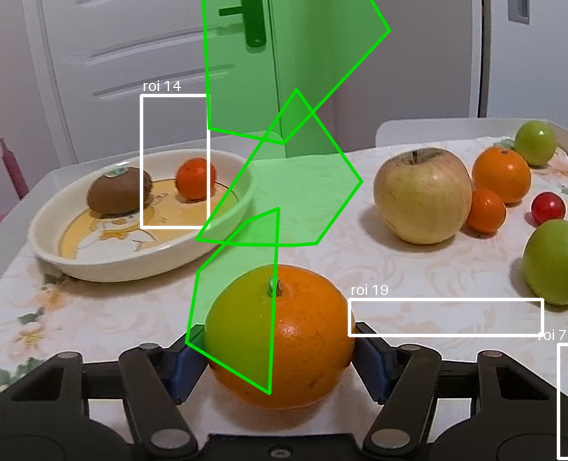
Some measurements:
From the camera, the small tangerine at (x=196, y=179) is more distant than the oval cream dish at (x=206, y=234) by 8.3 centimetres.
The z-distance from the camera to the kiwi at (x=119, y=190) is 29.9 centimetres.
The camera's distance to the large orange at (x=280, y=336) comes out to 11.7 centimetres.
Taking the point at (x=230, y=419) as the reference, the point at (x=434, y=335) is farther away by 3.1 centimetres.
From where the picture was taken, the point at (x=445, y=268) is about 22.6 centimetres away.
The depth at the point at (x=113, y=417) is 14.8 centimetres.
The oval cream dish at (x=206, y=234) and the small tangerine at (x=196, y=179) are 9.8 centimetres apart.
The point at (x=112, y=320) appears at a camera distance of 20.9 centimetres.
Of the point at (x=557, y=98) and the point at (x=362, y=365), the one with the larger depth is the point at (x=557, y=98).
